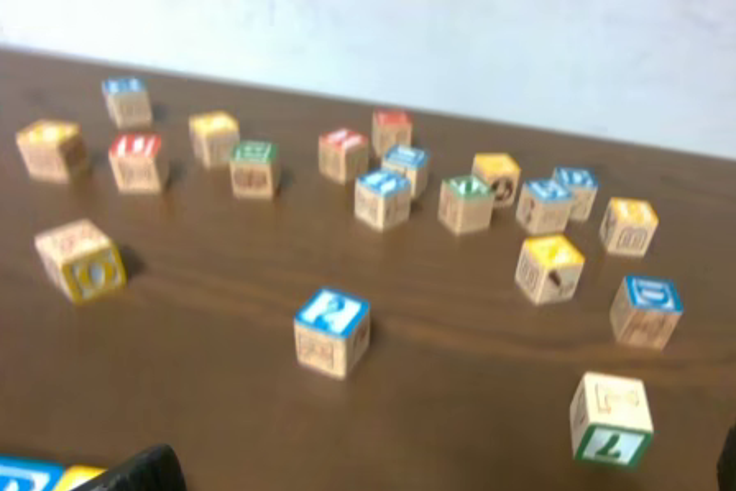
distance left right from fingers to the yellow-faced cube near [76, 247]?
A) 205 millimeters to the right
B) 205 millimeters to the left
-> B) 205 millimeters to the left
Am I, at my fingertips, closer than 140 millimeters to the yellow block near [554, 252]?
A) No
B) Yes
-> A) No
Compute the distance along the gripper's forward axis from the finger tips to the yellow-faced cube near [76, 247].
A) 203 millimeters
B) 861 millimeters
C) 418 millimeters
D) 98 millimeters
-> A) 203 millimeters
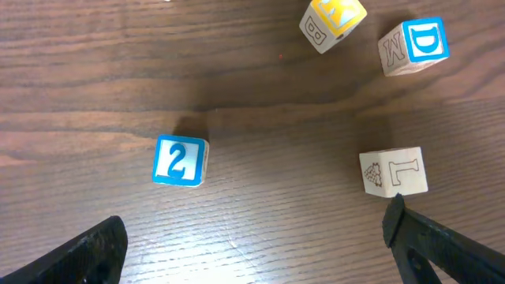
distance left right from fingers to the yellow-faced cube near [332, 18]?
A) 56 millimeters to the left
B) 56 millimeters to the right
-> B) 56 millimeters to the right
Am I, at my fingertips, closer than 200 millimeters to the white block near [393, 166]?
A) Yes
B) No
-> A) Yes
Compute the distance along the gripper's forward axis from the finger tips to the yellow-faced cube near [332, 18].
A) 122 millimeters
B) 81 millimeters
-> A) 122 millimeters
